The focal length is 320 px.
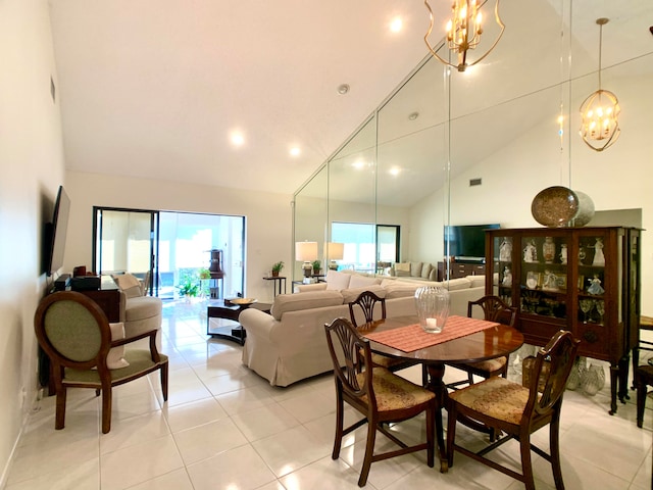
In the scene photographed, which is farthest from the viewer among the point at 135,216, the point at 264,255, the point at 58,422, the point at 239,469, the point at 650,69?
the point at 264,255

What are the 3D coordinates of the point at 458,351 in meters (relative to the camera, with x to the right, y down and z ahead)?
(0.78, 0.63, 1.87)

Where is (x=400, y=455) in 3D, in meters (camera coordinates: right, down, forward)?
(0.46, 1.30, 1.95)

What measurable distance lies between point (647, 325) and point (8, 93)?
5230mm

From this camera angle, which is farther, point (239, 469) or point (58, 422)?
point (58, 422)

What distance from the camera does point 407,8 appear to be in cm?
356

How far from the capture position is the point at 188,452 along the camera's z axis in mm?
2043

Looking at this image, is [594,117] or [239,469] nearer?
[239,469]

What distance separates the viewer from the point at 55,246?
3.12 m

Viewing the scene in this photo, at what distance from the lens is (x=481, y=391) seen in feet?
6.41

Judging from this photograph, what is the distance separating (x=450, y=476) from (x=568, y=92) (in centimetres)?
446

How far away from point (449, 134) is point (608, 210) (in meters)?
2.33

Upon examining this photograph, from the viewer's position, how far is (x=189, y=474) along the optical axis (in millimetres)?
1856

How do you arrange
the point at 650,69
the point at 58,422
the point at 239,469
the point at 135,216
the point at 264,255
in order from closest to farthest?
the point at 239,469 → the point at 58,422 → the point at 650,69 → the point at 135,216 → the point at 264,255

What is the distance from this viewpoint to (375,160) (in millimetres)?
5855

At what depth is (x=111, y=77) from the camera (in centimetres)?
373

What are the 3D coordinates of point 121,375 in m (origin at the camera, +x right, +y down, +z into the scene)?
(-1.52, 0.97, 2.35)

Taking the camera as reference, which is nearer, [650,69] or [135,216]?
[650,69]

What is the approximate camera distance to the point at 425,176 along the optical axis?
5457 millimetres

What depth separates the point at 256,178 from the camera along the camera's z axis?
21.8 ft

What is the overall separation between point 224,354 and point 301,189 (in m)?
4.51

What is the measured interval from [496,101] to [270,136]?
351cm

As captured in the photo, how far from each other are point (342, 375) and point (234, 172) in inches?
205
